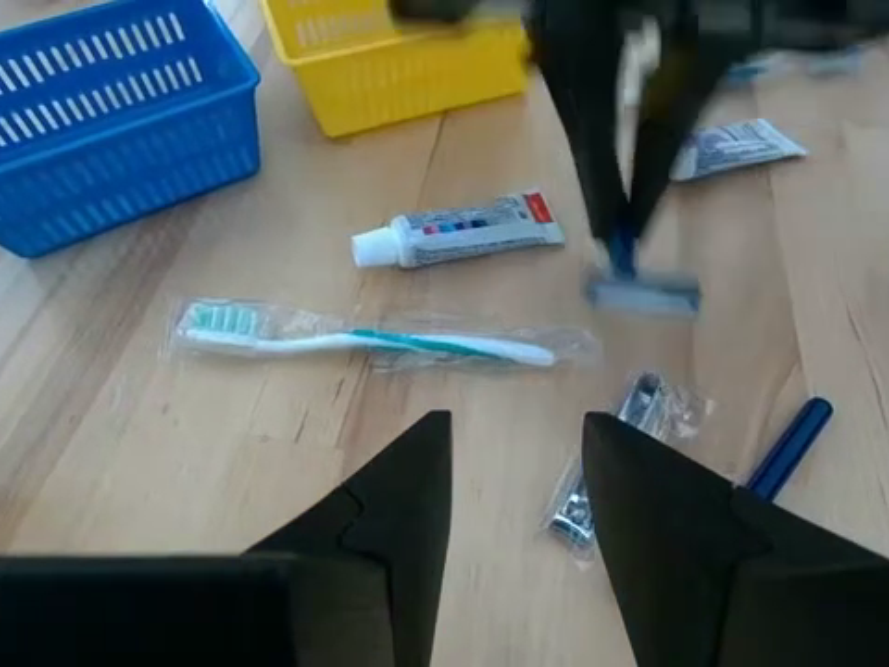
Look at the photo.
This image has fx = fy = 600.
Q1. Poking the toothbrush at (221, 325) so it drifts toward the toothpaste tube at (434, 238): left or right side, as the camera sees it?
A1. Left.

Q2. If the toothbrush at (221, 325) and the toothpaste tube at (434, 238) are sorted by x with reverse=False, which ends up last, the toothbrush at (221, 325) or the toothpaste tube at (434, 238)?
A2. The toothpaste tube.

